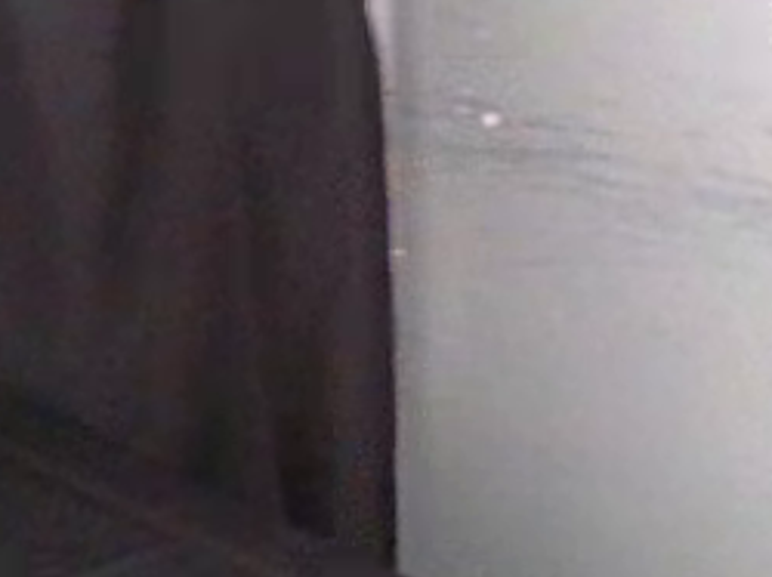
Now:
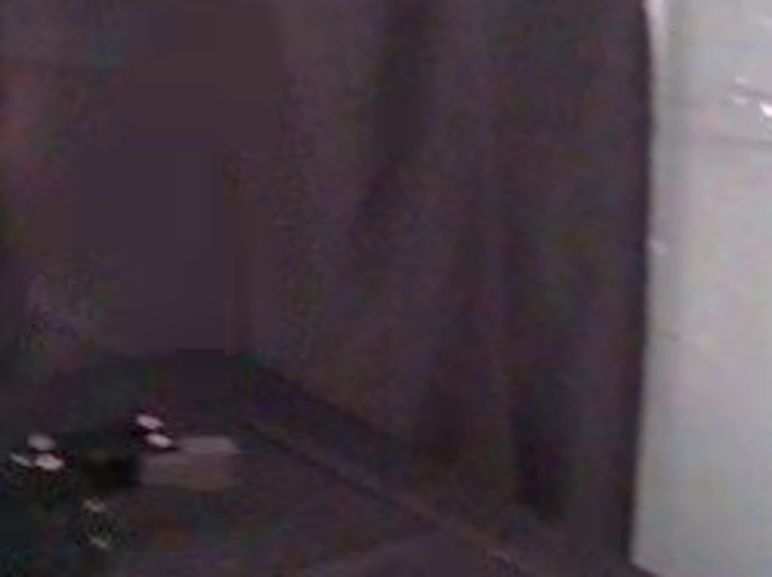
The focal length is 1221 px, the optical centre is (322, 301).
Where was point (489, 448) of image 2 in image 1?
[252, 458]
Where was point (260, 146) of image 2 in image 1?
[1, 170]
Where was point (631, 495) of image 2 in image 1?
[391, 493]
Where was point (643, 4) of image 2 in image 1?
[368, 20]
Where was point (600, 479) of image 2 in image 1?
[360, 480]
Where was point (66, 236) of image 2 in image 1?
out of view
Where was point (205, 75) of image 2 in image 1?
out of view
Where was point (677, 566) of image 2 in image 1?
[440, 558]
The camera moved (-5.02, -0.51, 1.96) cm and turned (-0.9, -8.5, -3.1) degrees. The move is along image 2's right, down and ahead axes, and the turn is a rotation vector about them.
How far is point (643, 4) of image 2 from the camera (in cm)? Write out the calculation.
Same point in image 1: (368, 20)
Lens distortion: small
Without the rotation = (368, 20) rotated by (0.9, 8.5, 3.1) degrees = (568, 2)
Parallax in x = 568 - 643 = -75 px
Pixels from centre = 568 - 322 = 246 px
Depth = (focal length * move right - pixels from centre * move ahead) / parallax = (1221 * (-5.02) - 246 * 1.96) / (-75) = (-6129.42 - 482.16) / (-75) = -6611.58 / (-75) = 88.2 cm
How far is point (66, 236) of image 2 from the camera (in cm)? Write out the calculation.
Same point in image 1: out of view, so can't triangulate
Depth ≈ 85.9 cm
